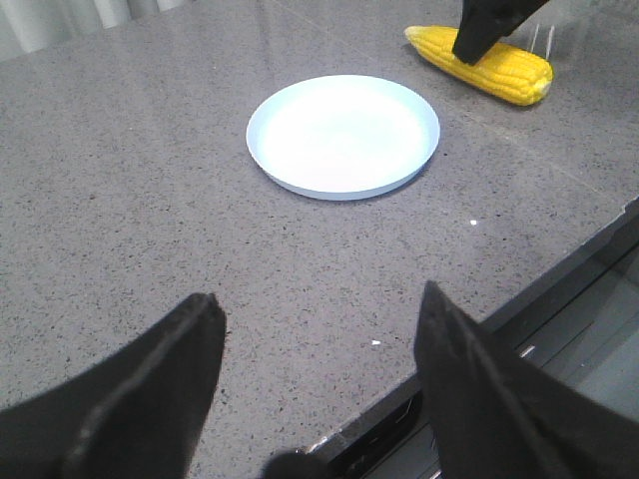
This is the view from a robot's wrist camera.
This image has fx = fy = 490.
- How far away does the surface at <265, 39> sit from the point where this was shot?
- Approximately 0.641 m.
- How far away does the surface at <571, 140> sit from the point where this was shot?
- Approximately 0.465 m.
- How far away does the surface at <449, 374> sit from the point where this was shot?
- Approximately 0.099 m.
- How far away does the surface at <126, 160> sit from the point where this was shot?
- Approximately 0.482 m.
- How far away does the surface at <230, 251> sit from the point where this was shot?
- Approximately 0.393 m.
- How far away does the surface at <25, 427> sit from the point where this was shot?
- Approximately 0.065 m.
